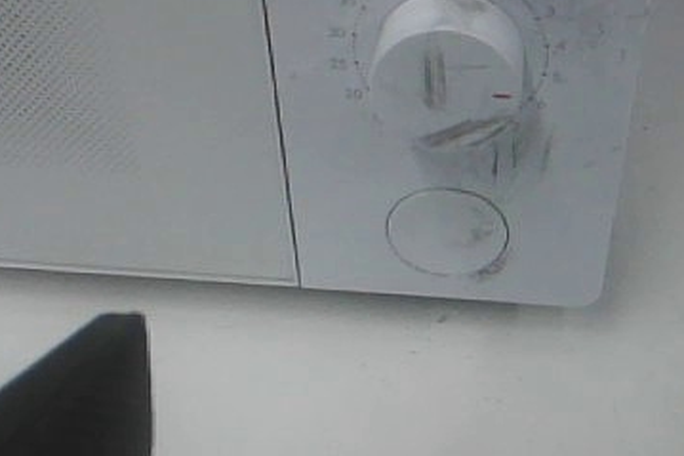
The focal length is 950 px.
Width-wise, the round button comes in at 0.04 m.
The round button lies at roughly 0.28 m from the camera.
